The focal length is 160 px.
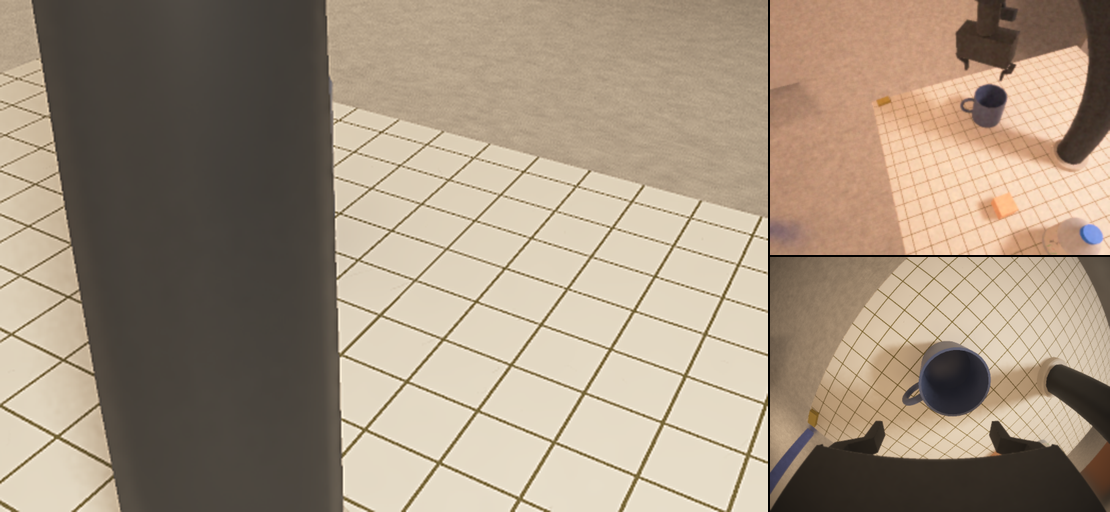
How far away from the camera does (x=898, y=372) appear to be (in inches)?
10.51

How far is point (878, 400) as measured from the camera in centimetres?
28.2

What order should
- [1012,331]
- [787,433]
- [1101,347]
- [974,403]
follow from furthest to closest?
[787,433] > [1101,347] > [1012,331] > [974,403]

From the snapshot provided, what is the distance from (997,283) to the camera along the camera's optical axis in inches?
8.83

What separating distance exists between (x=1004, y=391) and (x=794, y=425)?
2181mm

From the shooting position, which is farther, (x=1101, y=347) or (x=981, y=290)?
(x=1101, y=347)

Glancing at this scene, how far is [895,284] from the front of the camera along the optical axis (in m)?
0.214

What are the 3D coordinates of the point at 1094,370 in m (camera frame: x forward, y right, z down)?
(0.305, 0.459, -0.040)

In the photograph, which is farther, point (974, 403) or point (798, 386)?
point (798, 386)

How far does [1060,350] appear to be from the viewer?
275 millimetres

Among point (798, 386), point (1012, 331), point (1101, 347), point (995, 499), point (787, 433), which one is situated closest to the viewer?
point (995, 499)

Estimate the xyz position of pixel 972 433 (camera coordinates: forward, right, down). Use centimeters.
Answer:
(32.6, 7.0, 10.7)

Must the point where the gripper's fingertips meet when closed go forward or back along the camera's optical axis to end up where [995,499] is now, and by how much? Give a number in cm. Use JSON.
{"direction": "back", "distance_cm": 7.7}

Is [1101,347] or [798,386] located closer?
[1101,347]

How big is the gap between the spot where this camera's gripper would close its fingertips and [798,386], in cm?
175.0

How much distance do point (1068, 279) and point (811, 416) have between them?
0.665m

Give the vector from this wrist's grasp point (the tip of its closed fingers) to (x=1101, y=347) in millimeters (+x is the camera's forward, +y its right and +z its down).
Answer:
(165, 481, -144)

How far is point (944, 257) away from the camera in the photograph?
0.668ft

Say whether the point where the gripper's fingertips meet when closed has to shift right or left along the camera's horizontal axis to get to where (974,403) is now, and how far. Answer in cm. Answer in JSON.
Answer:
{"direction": "right", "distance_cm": 4.8}

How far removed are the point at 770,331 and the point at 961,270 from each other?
6.481ft

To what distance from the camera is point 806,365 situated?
1.087m

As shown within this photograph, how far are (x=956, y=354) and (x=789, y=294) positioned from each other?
1.748 m

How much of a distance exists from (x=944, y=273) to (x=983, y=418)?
28.4 centimetres

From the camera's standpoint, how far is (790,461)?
0.871m

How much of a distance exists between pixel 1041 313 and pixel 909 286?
0.252m

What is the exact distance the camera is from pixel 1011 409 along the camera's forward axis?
1.028ft

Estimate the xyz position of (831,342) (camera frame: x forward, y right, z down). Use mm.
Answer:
(1054, -893, -341)
